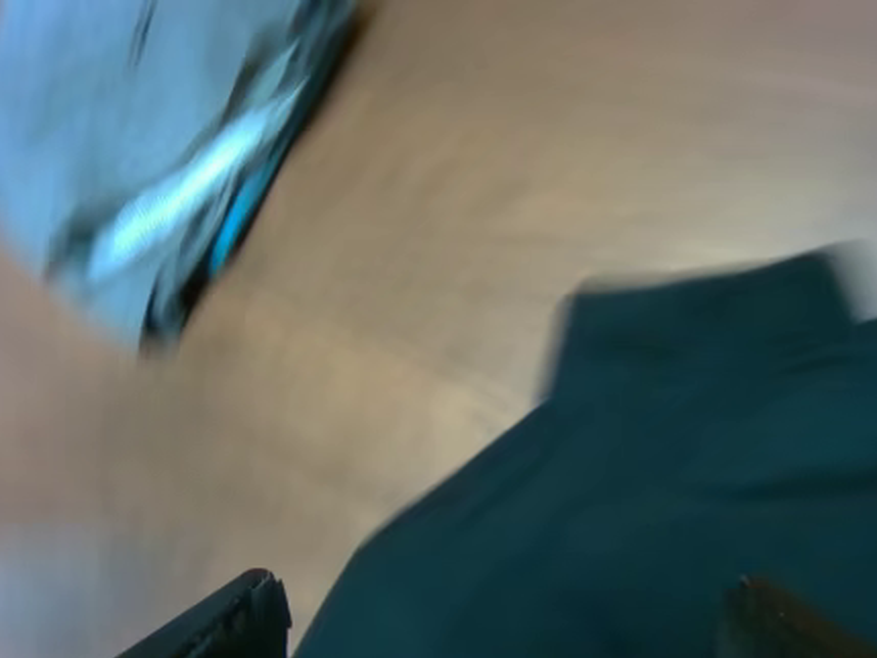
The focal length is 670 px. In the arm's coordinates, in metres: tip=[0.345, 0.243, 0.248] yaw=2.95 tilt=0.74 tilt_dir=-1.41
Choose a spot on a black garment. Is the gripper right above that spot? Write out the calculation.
Black garment: pixel (773, 440)
Where the gripper would land: (653, 559)
Error right in the picture ≈ 0.060 m
Error up in the picture ≈ 0.058 m
Picture right, in the arm's axes = (cos(yaw), sin(yaw)) = (cos(2.95), sin(2.95)) = (-0.982, 0.190)
Picture up, in the arm's axes = (-sin(yaw), cos(yaw)) = (-0.190, -0.982)
Move = error right · picture right + error up · picture up = 0.060 · (-0.982, 0.190) + 0.058 · (-0.190, -0.982) = (-0.070, -0.046) m
Goal = tip + move = (0.345, 0.243) + (-0.070, -0.046) = (0.275, 0.197) m
Length of the move = √((-0.070)² + (-0.046)²) = 0.084 m
Lined up (within 0.02 m)? 0.084 ≥ 0.02, so no
